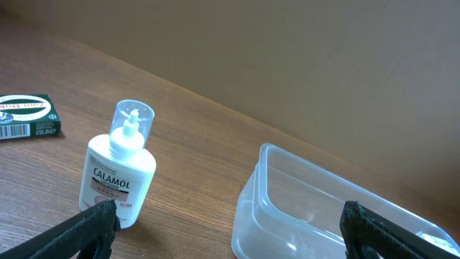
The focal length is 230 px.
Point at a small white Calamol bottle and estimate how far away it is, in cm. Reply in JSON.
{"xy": [120, 164], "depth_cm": 19.4}
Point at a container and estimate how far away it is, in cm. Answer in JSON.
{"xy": [295, 195], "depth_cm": 36.6}
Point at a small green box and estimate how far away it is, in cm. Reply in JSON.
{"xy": [29, 118], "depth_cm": 27.7}
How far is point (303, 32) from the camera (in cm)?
52.7
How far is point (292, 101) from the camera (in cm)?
61.5
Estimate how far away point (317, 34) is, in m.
0.528
